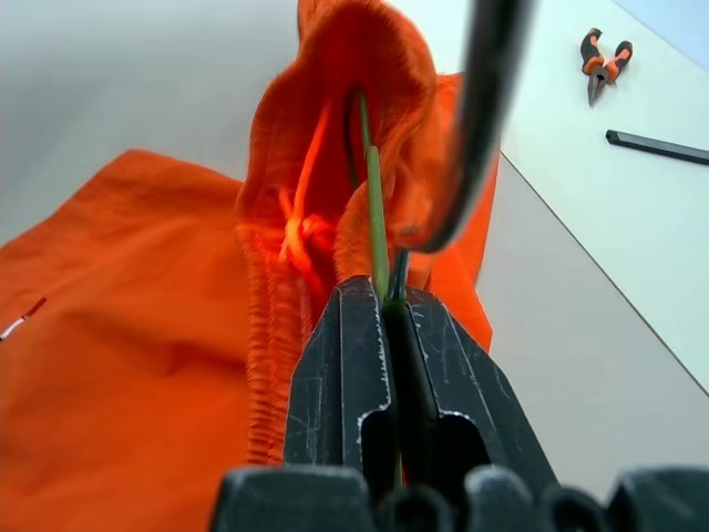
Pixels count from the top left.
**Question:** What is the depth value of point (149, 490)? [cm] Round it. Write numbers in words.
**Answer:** seventeen centimetres

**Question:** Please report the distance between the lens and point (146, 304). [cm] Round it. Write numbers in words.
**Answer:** twenty-two centimetres

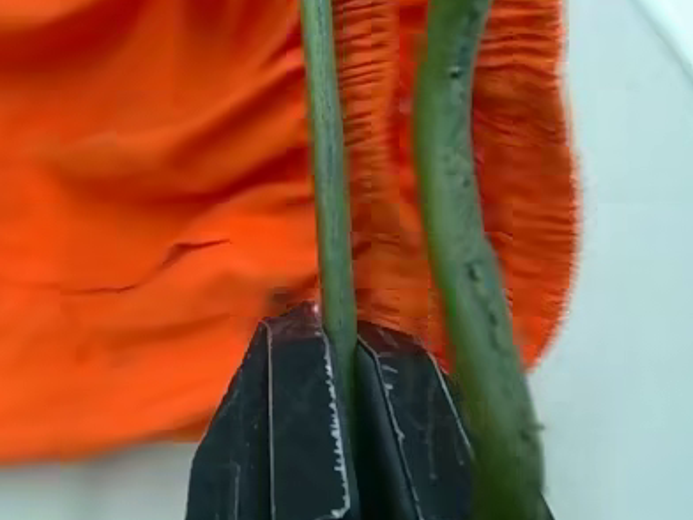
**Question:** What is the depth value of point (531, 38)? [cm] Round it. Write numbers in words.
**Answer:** ten centimetres

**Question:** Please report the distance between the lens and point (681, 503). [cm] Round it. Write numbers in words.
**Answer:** twenty-six centimetres

